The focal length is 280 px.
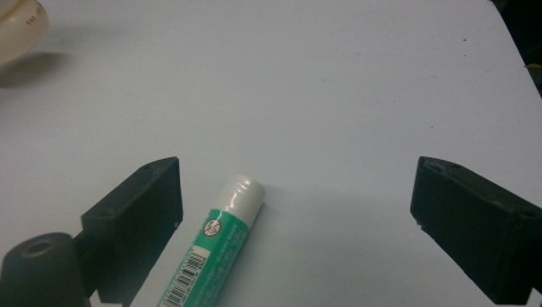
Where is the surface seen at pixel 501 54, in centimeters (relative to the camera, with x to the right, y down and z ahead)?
(20.4, -8.7, 24.3)

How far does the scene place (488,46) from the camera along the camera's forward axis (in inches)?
9.92

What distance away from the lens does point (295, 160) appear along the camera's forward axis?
19.8 centimetres

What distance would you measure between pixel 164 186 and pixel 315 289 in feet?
0.342

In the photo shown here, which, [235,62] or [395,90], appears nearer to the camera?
[395,90]

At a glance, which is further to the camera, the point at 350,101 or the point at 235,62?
the point at 235,62

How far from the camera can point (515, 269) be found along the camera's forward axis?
2.47 inches

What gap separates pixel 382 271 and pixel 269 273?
61 mm

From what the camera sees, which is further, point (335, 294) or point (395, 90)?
point (395, 90)

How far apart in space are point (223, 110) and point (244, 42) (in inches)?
4.15

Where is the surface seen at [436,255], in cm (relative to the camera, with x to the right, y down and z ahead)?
(9.0, 5.5, 15.0)

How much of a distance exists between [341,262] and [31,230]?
0.202m

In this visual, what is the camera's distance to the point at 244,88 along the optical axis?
25.2 centimetres

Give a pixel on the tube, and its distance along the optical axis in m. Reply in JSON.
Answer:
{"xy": [219, 256], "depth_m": 0.141}

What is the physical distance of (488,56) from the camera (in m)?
0.243

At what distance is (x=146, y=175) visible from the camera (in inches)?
3.20

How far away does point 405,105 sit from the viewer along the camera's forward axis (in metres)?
0.219

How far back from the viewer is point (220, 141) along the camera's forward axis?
21.7 centimetres
